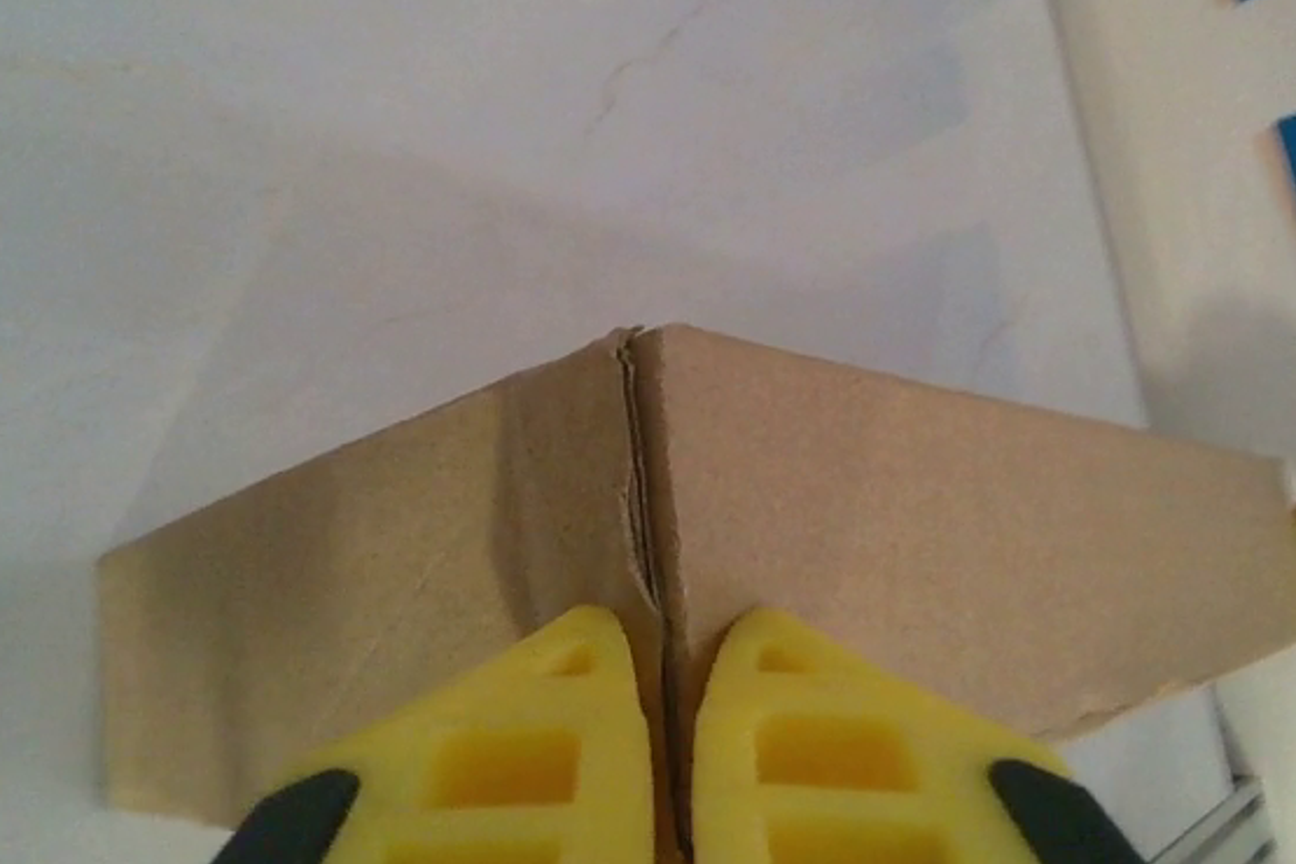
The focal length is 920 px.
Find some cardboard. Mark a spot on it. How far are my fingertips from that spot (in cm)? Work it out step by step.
Where the fingertips would meet: at (672, 667), depth ~ 9.4 cm
Cardboard: at (1058, 570), depth ~ 15.0 cm
Ahead = object depth - fingertip depth = 15.0 - 9.4 = 5.6 cm
Right of the fingertips ~ 6.4 cm
Down from the fingertips ~ 0.5 cm
Total distance = sqrt(ahead**2 + right**2 + down**2) = sqrt(5.6**2 + 6.4**2 + 0.5**2) = 8.5 cm
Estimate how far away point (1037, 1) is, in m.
0.73
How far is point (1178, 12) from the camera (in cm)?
80.0
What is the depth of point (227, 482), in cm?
20.5
